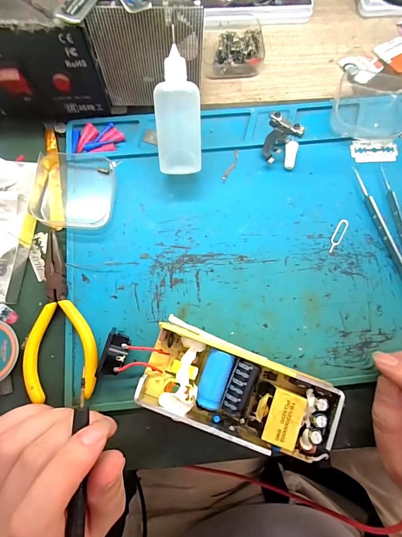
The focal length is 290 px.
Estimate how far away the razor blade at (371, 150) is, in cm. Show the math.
Opposite edges: (350, 151), (398, 151)
Actual size parallel to the image plane ≈ 4.4 cm
Size in pixels = 398 - 350 = 48 px
Distance = focal length × actual size / size in pixels = 290 × 4.4 / 48 = 26.6 cm
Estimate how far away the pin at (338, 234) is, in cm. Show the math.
Opposite edges: (346, 219), (329, 253)
Actual size parallel to the image plane ≈ 3.2 cm
Size in pixels = √((346 - 329)² + (253 - 219)²) = 38 px
Distance = focal length × actual size / size in pixels = 290 × 3.2 / 38 = 24.4 cm
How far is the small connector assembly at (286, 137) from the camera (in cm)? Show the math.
Opposite edges: (281, 113), (266, 162)
Actual size parallel to the image plane ≈ 4.6 cm
Size in pixels = √((281 - 266)² + (162 - 113)²) = 51 px
Distance = focal length × actual size / size in pixels = 290 × 4.6 / 51 = 26.2 cm
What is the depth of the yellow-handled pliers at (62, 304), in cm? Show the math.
Opposite edges: (53, 231), (35, 403)
Actual size parallel to the image plane ≈ 13.3 cm
Size in pixels = √((53 - 35)² + (403 - 231)²) = 173 px
Distance = focal length × actual size / size in pixels = 290 × 13.3 / 173 = 22.3 cm
